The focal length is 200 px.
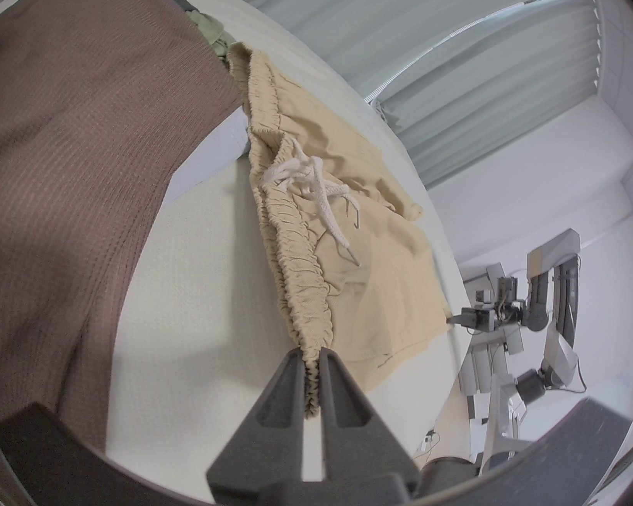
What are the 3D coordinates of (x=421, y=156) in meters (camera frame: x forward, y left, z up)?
(1.632, -0.982, 0.892)

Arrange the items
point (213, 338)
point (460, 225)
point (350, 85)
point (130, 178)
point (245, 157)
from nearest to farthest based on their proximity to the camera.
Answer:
point (130, 178) → point (213, 338) → point (245, 157) → point (350, 85) → point (460, 225)

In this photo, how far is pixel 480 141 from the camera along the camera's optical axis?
4.642 ft

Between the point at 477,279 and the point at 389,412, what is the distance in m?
2.541

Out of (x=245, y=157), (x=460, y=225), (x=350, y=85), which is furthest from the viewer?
(x=460, y=225)

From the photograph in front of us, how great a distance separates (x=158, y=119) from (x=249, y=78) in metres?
0.104

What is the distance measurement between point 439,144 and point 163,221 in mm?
2074

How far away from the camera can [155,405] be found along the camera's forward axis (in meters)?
0.061

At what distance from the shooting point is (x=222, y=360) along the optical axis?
0.092 meters

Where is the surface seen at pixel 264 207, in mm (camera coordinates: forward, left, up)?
(126, 34, 30)

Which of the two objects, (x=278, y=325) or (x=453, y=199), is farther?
(x=453, y=199)

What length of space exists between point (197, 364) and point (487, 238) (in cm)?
243.7

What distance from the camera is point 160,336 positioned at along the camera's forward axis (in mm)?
76

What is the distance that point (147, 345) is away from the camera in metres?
0.070

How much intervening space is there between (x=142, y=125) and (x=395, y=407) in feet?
1.019

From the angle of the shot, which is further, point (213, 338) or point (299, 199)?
point (299, 199)

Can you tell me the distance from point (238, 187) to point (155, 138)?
71mm

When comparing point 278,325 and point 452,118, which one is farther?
point 452,118

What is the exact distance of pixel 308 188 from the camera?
0.144 metres

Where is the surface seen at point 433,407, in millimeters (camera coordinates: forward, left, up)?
(246, -188, -247)

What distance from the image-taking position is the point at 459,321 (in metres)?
0.392

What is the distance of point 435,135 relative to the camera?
4.645 feet

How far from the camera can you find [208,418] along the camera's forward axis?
0.074 metres
